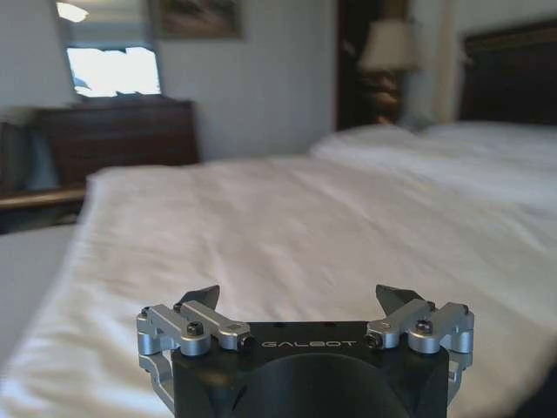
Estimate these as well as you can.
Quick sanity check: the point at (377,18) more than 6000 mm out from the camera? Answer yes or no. no
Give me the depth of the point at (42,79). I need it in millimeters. I'd say 2824 mm.
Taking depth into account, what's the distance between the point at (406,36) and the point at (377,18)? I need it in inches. Roughly 47.4 in.
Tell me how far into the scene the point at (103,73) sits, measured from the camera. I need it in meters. Looks like 2.937 m.
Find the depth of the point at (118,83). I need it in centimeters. The depth is 299.9 cm.
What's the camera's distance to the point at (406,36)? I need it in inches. The depth is 91.5 in.
